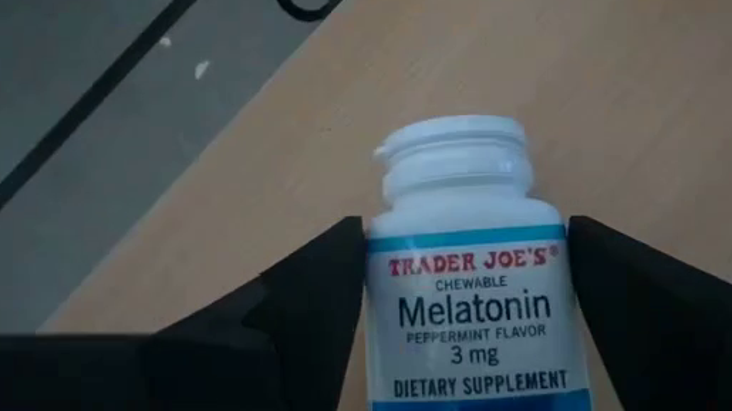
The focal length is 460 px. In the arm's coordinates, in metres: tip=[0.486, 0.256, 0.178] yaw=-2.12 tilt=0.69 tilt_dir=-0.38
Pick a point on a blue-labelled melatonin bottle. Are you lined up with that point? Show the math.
Blue-labelled melatonin bottle: at (474, 283)
Going straight down, the gripper lands at: (468, 239)
Error right in the picture ≈ 0.002 m
Error up in the picture ≈ -0.011 m
Picture right, in the arm's axes = (cos(yaw), sin(yaw)) = (cos(-2.12), sin(-2.12)) = (-0.522, -0.853)
Picture up, in the arm's axes = (-sin(yaw), cos(yaw)) = (0.853, -0.522)
Move = error right * picture right + error up * picture up = 0.002 * (-0.522, -0.853) + (-0.011) * (0.853, -0.522) = (-0.010, 0.004) m
Goal = tip + move = (0.486, 0.256) + (-0.010, 0.004) = (0.476, 0.260) m
Distance to move = sqrt((-0.010)^2 + 0.004^2) = 0.011 m
Lined up (within 0.02 m)? 0.011 < 0.02, so yes
